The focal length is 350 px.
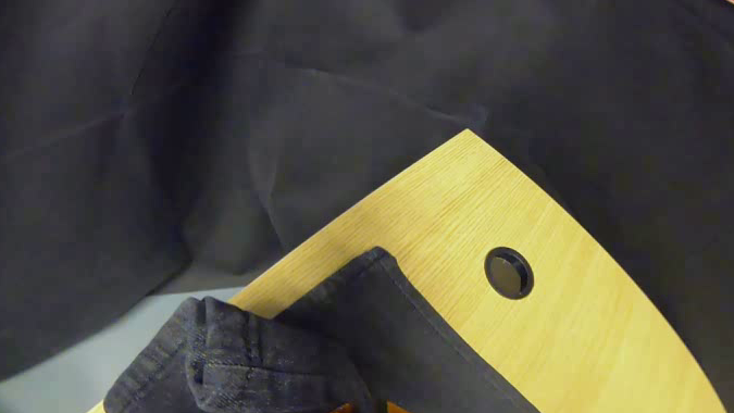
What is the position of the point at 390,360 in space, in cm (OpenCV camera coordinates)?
(1.7, 12.4, 22.6)

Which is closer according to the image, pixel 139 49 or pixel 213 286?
pixel 139 49

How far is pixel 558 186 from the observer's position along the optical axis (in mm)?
451

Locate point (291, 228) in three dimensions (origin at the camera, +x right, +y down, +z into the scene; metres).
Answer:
(-0.152, 0.049, 0.692)

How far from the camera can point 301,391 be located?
160mm

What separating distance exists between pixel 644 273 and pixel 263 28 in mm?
699

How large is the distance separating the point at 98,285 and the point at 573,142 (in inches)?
36.60

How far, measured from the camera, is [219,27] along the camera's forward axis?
1.392 feet

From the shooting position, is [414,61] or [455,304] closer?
[455,304]

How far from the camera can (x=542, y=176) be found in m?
0.47

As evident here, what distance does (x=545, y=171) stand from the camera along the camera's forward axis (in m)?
0.46

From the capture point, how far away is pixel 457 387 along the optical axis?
0.22 metres

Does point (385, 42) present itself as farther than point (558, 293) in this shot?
Yes

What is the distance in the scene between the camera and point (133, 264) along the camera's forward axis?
0.63m

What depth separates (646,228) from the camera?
355 millimetres

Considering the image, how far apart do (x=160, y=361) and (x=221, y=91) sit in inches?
19.27

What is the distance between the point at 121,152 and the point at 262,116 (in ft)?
0.82
